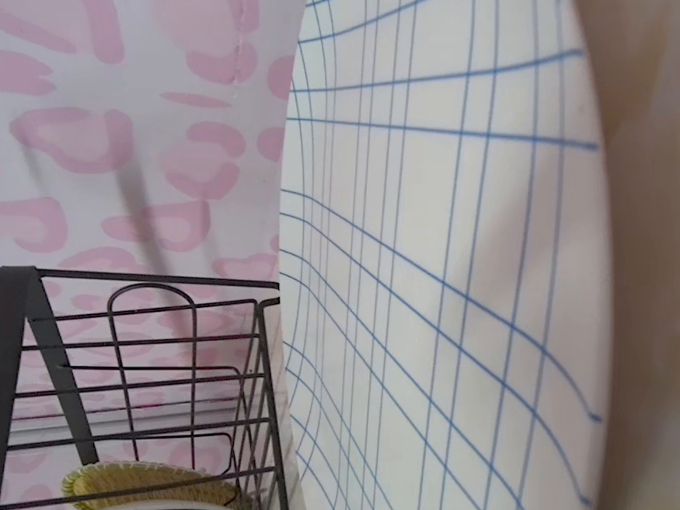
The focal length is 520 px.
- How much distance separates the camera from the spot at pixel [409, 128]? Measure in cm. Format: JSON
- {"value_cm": 16.0}
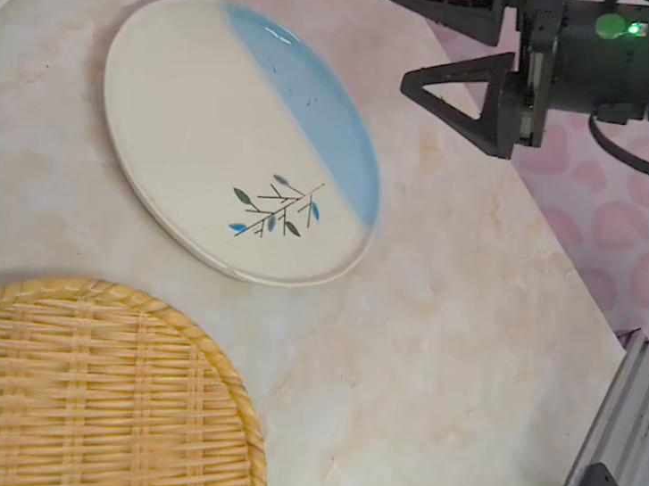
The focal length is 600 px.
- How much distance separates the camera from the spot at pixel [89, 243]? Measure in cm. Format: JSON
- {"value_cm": 33.6}
